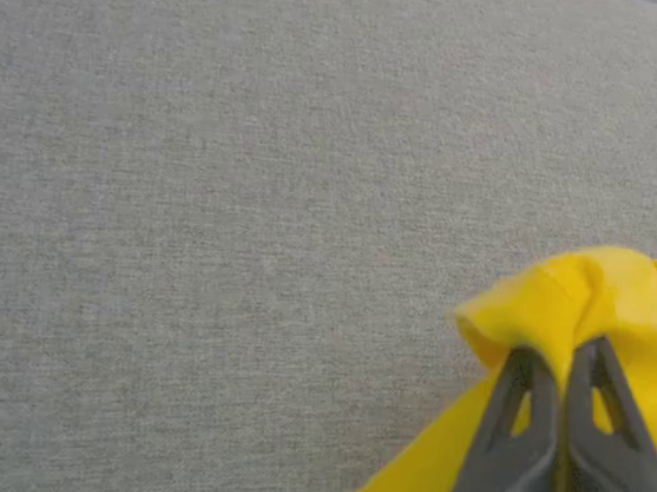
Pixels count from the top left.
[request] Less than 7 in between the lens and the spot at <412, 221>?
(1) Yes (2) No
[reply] 2
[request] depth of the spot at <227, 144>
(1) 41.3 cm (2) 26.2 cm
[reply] 2
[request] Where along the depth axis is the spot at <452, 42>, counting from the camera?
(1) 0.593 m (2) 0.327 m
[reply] 2
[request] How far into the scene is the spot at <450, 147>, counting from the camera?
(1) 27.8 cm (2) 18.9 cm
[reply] 1
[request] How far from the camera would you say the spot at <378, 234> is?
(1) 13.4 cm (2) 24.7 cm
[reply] 2
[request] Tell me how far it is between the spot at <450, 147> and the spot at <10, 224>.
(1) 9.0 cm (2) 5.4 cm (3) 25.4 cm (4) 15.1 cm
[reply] 4
